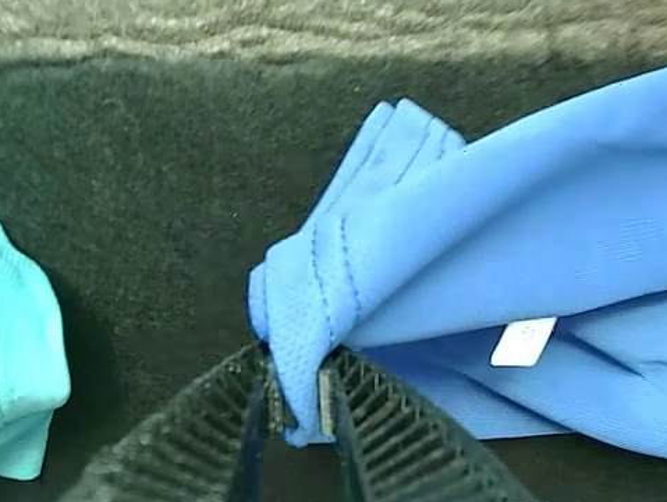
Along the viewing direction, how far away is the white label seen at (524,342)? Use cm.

17.1 centimetres

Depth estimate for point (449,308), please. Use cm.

15.5 centimetres

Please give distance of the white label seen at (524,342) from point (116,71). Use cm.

15.0 centimetres

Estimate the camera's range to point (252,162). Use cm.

20.7 centimetres

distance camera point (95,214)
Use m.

0.214 metres

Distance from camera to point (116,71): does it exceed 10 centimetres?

yes

